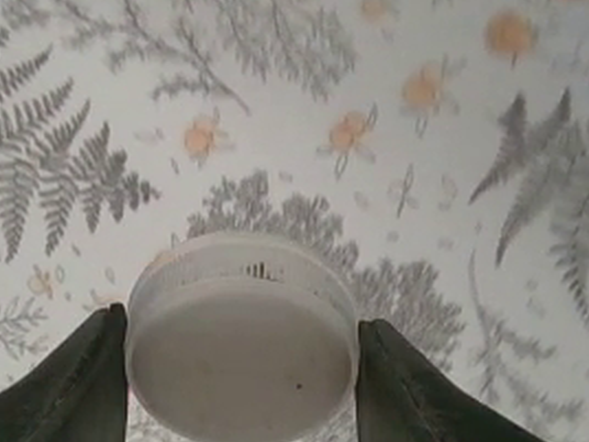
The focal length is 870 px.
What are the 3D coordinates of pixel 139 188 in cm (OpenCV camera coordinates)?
(-6.6, -1.4, 36.6)

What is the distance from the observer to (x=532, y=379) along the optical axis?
1.139ft

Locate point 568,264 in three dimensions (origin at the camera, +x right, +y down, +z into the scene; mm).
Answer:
(110, 18, 352)

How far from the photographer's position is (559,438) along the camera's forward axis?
0.344 m

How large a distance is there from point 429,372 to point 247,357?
36 millimetres

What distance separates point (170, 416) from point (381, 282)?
0.714 ft

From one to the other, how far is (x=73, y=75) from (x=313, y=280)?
265 mm

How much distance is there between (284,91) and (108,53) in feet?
0.260

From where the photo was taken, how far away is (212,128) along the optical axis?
1.205 feet

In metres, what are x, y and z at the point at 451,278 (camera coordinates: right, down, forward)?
(0.063, 0.023, 0.354)

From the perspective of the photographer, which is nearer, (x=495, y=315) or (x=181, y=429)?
(x=181, y=429)

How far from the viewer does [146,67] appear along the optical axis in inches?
14.67

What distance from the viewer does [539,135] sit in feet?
1.178

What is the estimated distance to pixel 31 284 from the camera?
0.364 meters

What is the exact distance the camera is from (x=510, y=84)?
36.2 cm

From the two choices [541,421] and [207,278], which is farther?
[541,421]

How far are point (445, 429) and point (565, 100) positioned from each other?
11.48 inches

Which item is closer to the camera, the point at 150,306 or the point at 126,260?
the point at 150,306

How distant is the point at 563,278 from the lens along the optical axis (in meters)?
0.351

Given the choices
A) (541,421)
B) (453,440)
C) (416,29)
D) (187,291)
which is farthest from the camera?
(416,29)

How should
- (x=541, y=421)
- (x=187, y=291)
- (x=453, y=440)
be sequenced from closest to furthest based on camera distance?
(x=453, y=440)
(x=187, y=291)
(x=541, y=421)

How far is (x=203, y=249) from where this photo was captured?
14.2 centimetres

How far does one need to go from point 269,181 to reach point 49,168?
0.096 metres
